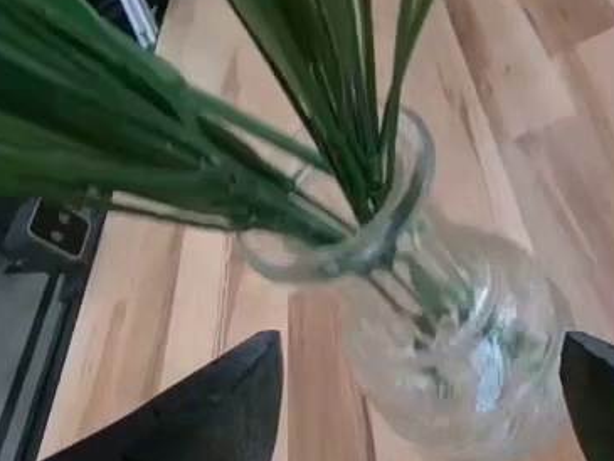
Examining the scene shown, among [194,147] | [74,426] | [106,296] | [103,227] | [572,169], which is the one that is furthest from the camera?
[103,227]

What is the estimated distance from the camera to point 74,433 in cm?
34.0

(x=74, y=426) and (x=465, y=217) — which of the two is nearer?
(x=465, y=217)

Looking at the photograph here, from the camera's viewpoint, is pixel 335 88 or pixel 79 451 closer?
pixel 79 451

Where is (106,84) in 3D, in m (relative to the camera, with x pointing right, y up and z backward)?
(-0.028, 0.020, -0.082)

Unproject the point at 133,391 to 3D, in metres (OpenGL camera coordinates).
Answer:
(-0.101, -0.095, -0.332)

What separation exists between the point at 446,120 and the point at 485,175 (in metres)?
0.055

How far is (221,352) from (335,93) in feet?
0.757

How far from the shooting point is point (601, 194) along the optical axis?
0.230m

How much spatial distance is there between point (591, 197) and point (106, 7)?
74.0 centimetres

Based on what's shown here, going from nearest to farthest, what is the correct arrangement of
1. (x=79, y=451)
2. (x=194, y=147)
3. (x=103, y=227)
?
(x=79, y=451), (x=194, y=147), (x=103, y=227)

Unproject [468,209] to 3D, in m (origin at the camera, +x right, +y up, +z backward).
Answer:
(0.082, 0.011, -0.267)

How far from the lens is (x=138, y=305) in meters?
0.380

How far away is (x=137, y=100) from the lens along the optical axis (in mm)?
85

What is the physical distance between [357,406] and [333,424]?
14 millimetres

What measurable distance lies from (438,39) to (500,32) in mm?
46

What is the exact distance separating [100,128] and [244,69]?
437 millimetres

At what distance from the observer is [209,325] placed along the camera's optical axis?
0.328 meters

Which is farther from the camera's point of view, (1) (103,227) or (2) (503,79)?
(1) (103,227)

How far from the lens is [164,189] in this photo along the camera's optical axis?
0.288 ft

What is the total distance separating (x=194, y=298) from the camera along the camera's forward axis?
1.148 feet

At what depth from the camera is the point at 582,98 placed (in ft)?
0.878

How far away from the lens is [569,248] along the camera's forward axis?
0.224 m
